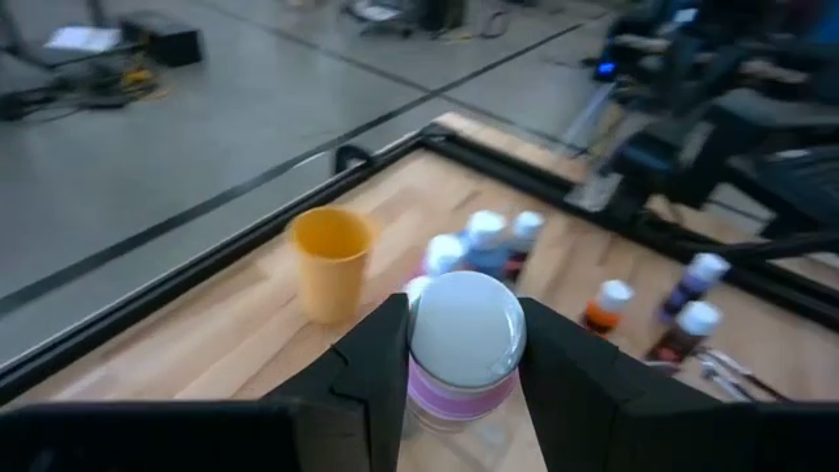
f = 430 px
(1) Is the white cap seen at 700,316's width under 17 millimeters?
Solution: no
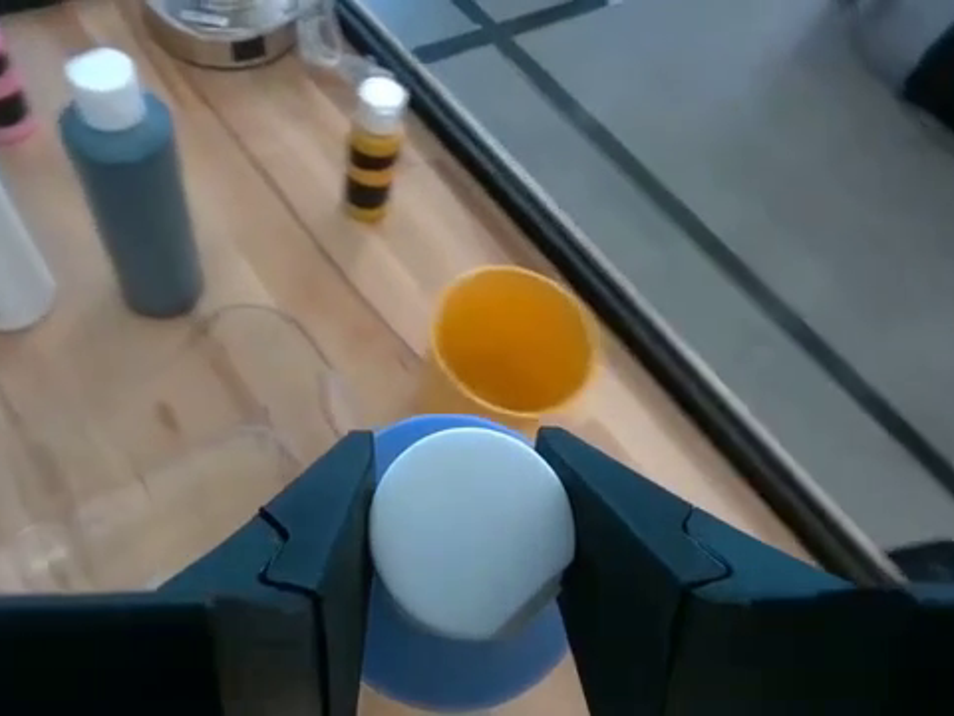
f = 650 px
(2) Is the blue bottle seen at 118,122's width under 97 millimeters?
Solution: yes
